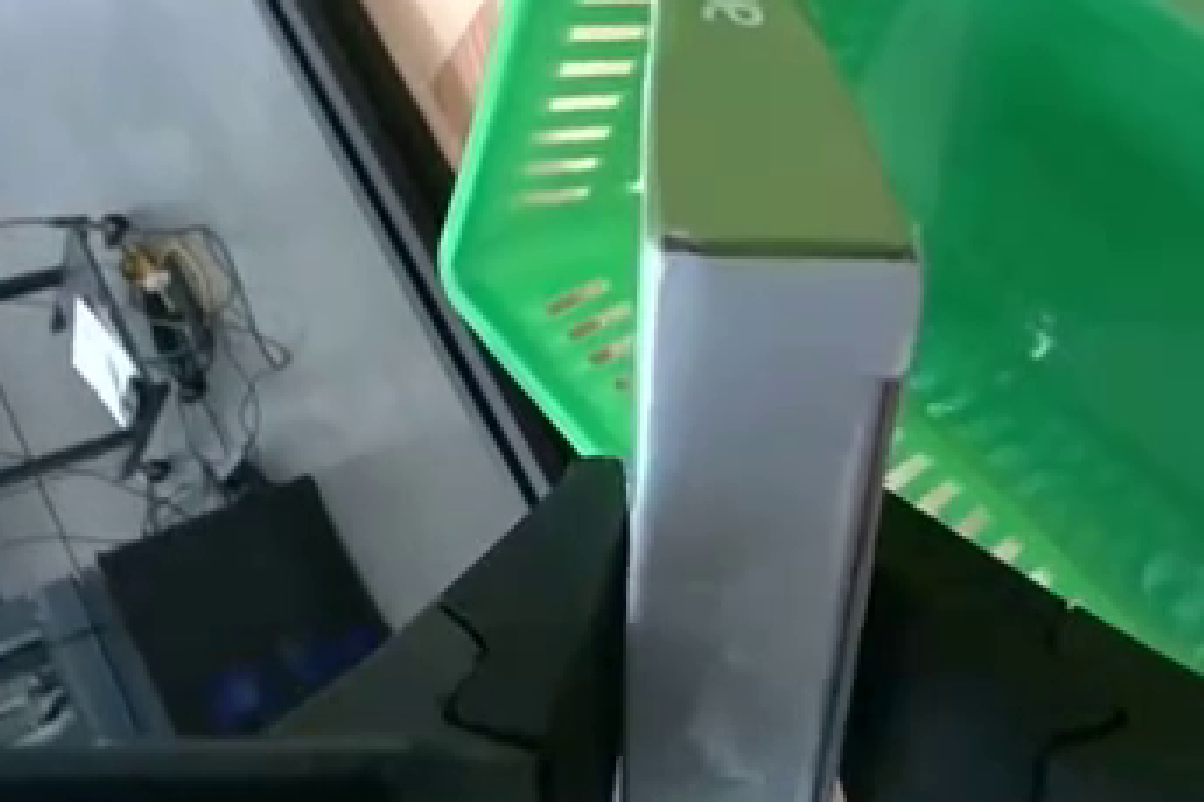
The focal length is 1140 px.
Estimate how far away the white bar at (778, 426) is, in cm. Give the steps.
Real span ≈ 1.4 cm
Opposite edges: (635, 419), (887, 432)
Span in pixels = √((887 - 635)² + (432 - 419)²) = 252 px
Distance = focal length · real span / span in pixels = 1140 · 1.4 / 252 = 6.3 cm
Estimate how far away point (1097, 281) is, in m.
0.182
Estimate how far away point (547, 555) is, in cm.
8.3
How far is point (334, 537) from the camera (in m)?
2.357
